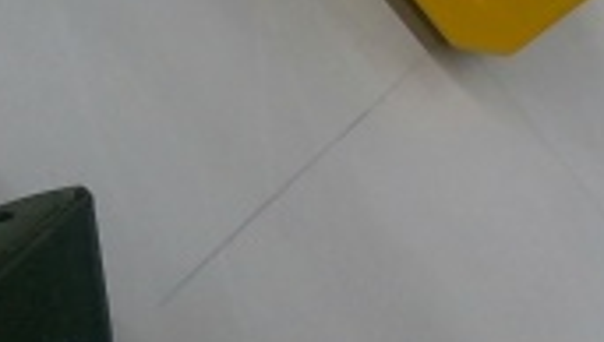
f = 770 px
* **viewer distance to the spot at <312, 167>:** 16.3 centimetres
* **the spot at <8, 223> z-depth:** 8.1 centimetres
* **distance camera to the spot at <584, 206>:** 22.2 centimetres
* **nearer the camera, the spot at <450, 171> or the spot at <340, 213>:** The spot at <340, 213>
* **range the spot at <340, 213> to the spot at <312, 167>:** 1.1 centimetres
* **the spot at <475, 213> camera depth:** 18.8 centimetres
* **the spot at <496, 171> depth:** 20.2 centimetres
